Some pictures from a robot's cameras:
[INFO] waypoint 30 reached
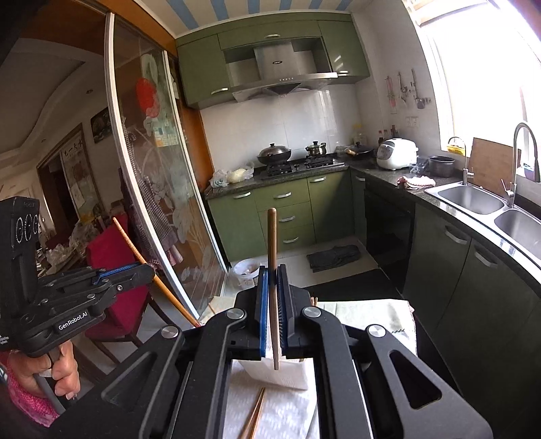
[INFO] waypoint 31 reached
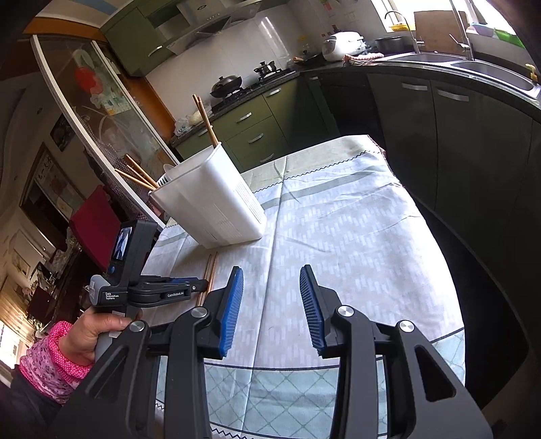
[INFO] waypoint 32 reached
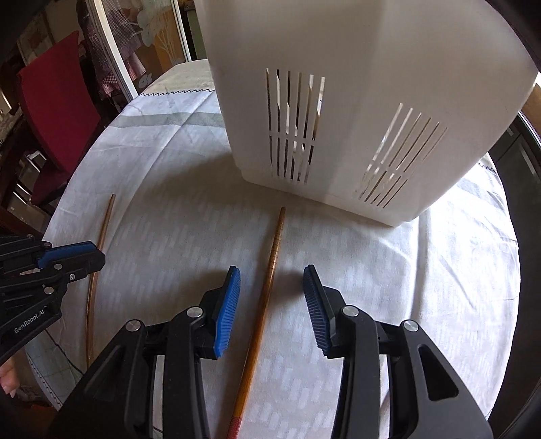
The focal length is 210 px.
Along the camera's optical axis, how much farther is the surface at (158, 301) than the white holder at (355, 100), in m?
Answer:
0.06 m
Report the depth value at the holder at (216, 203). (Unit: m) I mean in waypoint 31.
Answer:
0.29 m
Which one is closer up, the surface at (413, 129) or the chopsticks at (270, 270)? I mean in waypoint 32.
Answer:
the surface at (413, 129)
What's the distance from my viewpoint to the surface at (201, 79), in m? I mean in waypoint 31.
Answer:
1.71 m
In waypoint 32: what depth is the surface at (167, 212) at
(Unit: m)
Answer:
0.15 m
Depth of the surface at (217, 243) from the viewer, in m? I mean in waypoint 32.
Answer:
0.14 m
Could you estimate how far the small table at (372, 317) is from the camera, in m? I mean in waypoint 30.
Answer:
0.44 m
